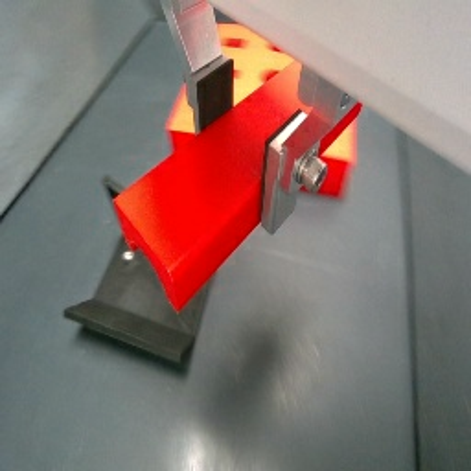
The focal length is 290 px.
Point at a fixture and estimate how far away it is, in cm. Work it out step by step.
Location: (133, 311)
Edge pixels: (102, 282), (194, 337)
Span in pixels = √((194 − 102)² + (337 − 282)²) = 107 px
True span ≈ 11.5 cm
Distance = focal length × true span ÷ span in pixels = 290 × 11.5 ÷ 107 = 31.2 cm
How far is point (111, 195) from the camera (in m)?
0.308
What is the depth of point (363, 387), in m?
0.264
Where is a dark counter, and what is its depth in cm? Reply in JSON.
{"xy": [350, 396], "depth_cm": 26.1}
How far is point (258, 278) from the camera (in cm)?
32.1
